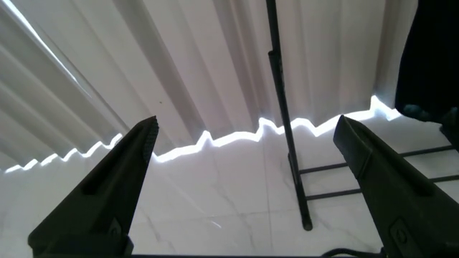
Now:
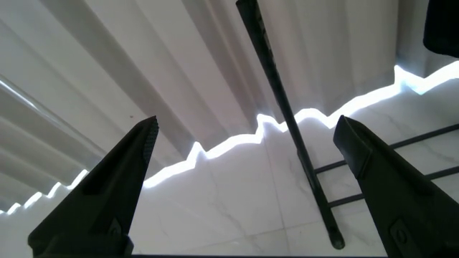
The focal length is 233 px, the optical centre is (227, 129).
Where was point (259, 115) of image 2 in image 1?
[261, 118]
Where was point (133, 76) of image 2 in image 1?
[167, 71]
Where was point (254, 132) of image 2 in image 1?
[255, 132]
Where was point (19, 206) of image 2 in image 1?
[36, 162]
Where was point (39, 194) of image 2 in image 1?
[56, 155]
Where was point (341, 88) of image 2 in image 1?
[332, 108]
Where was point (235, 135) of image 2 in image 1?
[239, 131]
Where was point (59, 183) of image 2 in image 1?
[75, 149]
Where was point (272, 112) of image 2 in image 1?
[272, 116]
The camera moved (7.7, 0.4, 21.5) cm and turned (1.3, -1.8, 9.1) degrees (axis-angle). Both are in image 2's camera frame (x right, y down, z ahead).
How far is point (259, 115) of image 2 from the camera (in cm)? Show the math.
In image 1: (261, 118)
Lens distortion: small
With the camera's turn undone = (261, 118) rotated by (-1.3, 1.8, -9.1) degrees = (267, 117)
Disparity in x = 267 - 259 = 8 px, too small to triangulate
Depth by eye ≈ 114.9 cm
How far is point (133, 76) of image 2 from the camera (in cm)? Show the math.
In image 1: (167, 71)
Lens distortion: small
With the camera's turn undone = (167, 71) rotated by (-1.3, 1.8, -9.1) degrees = (167, 86)
Disparity in x = 167 - 133 = 34 px
Pixels from centre = 167 - 227 = -60 px
Depth = (focal length * move right - pixels from centre * move ahead) / disparity = (233 * 7.7 - (-60) * 21.5) / 34 = (1794.1 - (-1290)) / 34 = 3084.1 / 34 = 90.7 cm
